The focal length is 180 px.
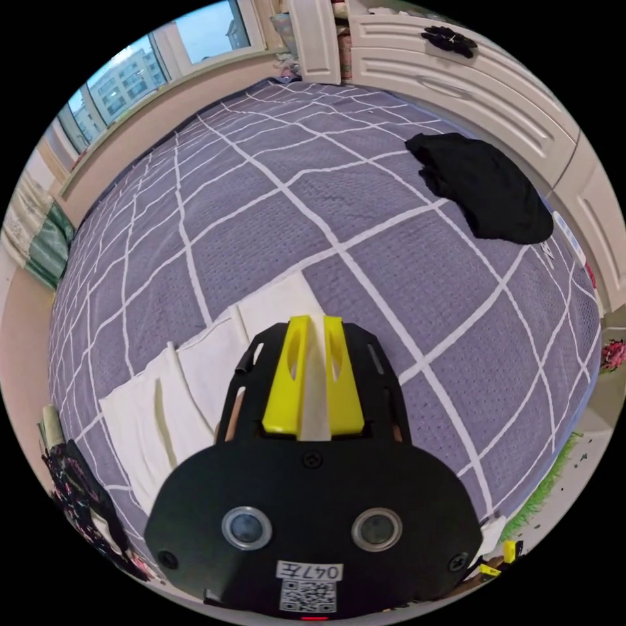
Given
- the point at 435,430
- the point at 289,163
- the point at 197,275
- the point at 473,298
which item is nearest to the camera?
the point at 435,430

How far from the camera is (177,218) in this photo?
29.4 cm

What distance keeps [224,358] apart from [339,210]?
0.254 m

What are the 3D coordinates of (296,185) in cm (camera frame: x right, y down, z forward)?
(-3.1, -23.0, 27.0)

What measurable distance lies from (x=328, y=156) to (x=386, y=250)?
271mm

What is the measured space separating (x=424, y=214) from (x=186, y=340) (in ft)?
1.293

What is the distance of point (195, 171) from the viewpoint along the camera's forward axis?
14.12 inches

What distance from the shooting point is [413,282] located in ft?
0.664

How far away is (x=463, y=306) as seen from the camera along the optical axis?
0.613 feet

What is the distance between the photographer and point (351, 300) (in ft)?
0.666

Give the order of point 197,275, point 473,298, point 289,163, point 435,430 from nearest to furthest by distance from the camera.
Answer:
point 435,430 → point 473,298 → point 197,275 → point 289,163

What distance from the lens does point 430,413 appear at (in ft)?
0.526

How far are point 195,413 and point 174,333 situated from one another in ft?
0.372

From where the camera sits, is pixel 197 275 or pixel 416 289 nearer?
pixel 416 289

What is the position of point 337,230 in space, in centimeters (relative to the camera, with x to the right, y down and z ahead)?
(3.1, -11.8, 23.2)

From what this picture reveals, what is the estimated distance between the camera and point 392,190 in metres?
0.249

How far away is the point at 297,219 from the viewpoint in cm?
24.4

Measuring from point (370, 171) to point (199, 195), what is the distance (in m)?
0.363

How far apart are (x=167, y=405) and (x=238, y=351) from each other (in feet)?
0.440

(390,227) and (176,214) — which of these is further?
(176,214)

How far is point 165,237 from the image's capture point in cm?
28.3

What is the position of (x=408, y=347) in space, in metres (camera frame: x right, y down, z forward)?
(0.102, 0.032, 0.183)
